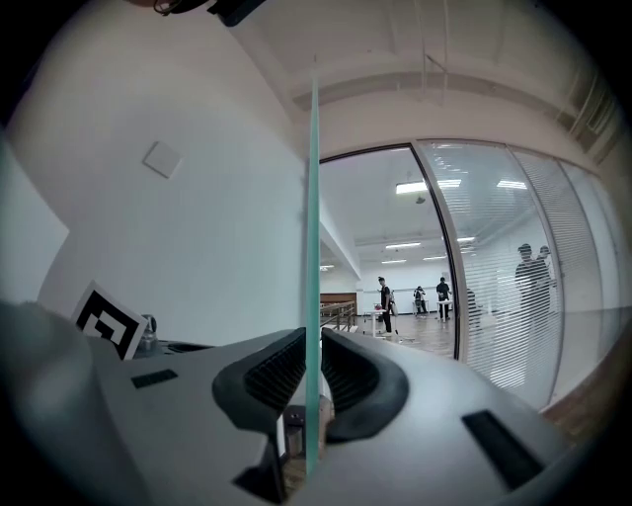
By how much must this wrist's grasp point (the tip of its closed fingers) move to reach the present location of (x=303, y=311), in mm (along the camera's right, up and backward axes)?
(-80, -338, -869)

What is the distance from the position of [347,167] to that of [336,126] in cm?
157.0

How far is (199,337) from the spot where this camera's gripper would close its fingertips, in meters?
0.44

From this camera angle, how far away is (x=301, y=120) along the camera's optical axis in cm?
112.9

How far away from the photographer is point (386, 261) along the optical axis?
191.94 inches

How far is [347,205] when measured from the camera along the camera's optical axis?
11.088 ft

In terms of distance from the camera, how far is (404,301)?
15.308ft

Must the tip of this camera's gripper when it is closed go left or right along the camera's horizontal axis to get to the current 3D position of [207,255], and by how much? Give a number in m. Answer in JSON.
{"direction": "left", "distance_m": 0.324}

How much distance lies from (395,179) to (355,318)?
14.155ft

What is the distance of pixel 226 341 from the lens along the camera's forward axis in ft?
1.37

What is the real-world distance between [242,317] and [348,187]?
298.7 centimetres

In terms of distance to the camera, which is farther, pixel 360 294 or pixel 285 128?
pixel 360 294

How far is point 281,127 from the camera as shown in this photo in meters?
0.84

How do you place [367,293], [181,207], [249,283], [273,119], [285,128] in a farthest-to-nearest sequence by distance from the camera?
1. [367,293]
2. [285,128]
3. [273,119]
4. [249,283]
5. [181,207]

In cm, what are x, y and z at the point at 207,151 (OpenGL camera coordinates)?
(-36.6, 34.7, -37.8)

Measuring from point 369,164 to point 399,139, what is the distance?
1.46 m

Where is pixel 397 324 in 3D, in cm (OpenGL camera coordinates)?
(262.8, -228.1, -423.1)

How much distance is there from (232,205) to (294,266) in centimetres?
52.4

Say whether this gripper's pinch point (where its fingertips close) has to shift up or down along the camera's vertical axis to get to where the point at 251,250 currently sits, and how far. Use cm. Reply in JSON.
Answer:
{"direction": "up", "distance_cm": 6.9}

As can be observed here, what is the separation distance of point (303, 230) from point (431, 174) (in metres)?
1.02

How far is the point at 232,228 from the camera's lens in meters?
0.49

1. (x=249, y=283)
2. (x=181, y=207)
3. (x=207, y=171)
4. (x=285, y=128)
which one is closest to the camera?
(x=181, y=207)

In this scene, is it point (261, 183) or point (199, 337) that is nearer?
point (199, 337)

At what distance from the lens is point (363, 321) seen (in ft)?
15.39

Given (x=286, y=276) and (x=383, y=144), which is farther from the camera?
(x=383, y=144)

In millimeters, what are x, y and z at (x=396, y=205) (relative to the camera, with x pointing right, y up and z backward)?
(1911, 1177, -3217)

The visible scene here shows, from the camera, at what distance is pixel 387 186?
8.907ft
